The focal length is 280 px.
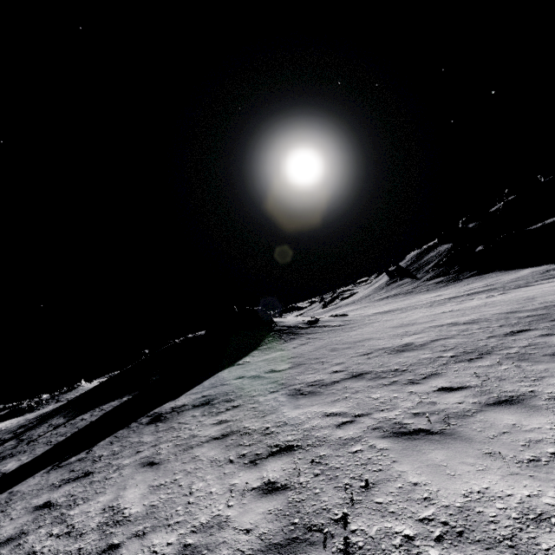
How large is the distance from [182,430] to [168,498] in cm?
377

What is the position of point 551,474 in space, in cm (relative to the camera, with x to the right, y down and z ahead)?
(291, 210, 295)

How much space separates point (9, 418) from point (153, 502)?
58253mm

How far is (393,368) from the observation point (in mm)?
8148

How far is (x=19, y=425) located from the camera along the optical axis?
1047 inches

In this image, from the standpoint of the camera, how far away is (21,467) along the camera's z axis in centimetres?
1029

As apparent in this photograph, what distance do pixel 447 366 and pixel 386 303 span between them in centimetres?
3226

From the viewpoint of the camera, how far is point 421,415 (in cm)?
498

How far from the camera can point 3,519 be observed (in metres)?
6.21

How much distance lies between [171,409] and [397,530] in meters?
10.4

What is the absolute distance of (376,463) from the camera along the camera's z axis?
3.95 meters

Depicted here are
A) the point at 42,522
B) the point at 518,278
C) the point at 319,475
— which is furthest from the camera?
the point at 518,278

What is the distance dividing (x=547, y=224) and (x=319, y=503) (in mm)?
48917

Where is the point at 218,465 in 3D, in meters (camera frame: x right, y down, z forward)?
(-1.15, 3.63, 5.36)

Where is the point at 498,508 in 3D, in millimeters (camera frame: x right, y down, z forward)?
(2161, 2263, 2717)

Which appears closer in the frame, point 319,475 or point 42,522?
point 319,475

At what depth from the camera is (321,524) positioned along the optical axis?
318 cm

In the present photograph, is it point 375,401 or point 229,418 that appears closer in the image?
point 375,401

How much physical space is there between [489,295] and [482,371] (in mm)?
17713

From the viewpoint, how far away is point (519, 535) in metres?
2.40

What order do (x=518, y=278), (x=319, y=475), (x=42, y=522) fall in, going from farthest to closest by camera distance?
(x=518, y=278) > (x=42, y=522) > (x=319, y=475)

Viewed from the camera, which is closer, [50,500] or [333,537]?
[333,537]

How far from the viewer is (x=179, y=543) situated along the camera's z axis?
3.56 m
